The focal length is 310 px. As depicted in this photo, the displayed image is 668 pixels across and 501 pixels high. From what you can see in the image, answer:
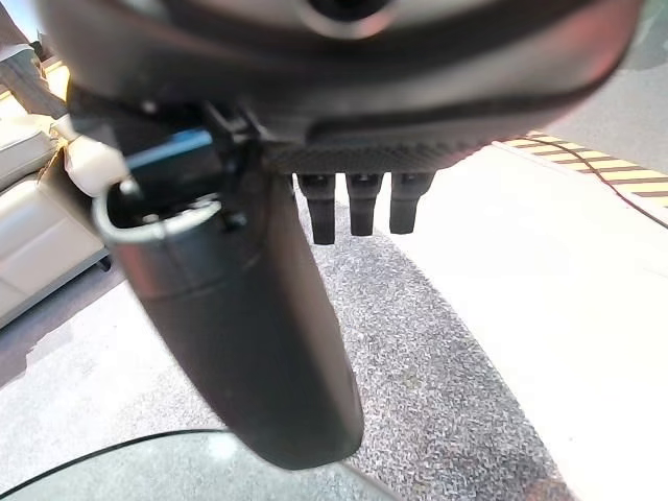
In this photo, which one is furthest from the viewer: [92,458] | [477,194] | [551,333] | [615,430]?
[477,194]

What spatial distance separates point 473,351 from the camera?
446 millimetres

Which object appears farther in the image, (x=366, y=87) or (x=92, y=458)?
(x=92, y=458)

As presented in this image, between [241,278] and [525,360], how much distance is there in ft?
1.477

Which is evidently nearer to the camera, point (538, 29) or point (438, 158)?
point (538, 29)

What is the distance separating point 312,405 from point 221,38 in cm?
10.7

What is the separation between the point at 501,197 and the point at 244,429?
66.4cm

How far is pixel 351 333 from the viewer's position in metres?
0.540

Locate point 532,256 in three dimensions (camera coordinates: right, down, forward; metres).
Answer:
(0.325, -0.008, 0.517)

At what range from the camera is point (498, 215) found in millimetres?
601

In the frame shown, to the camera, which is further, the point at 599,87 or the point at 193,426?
the point at 193,426

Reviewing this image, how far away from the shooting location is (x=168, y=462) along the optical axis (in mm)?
168

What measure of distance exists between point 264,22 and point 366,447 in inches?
17.97

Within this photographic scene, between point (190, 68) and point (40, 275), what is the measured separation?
1.177 meters

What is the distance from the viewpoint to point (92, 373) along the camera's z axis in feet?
2.356

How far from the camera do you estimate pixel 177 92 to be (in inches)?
2.79

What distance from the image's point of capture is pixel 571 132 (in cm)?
69.6

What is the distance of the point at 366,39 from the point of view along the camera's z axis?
0.064 metres

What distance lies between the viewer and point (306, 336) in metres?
0.102

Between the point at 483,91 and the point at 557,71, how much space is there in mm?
16

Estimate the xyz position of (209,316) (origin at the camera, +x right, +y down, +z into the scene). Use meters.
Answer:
(-0.034, 0.015, 0.086)

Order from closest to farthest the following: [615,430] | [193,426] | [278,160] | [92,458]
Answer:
[278,160]
[92,458]
[615,430]
[193,426]

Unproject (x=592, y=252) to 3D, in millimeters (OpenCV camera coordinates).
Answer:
(397, -14, 486)
